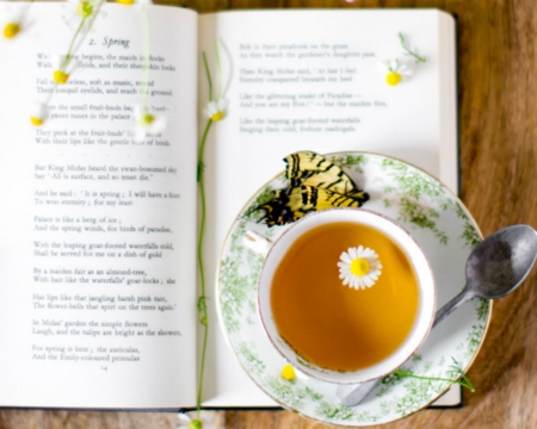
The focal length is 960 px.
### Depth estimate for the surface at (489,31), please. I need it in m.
Seen from the camera, the surface at (489,31) lies at a depth of 0.550 m.

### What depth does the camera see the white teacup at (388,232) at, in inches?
The white teacup at (388,232) has a depth from the camera of 19.8 in.

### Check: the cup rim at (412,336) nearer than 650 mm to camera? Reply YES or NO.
YES.

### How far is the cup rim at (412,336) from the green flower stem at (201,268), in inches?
The cup rim at (412,336) and the green flower stem at (201,268) are 4.8 in apart.

